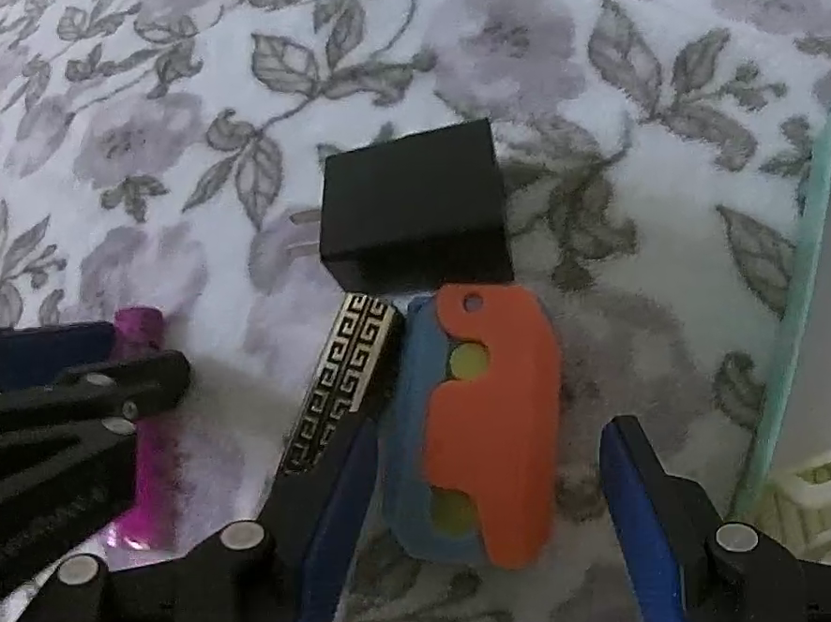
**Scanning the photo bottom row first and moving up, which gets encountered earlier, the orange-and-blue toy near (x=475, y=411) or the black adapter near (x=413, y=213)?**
the orange-and-blue toy

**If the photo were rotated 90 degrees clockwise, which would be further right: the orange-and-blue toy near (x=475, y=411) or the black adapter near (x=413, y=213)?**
the black adapter

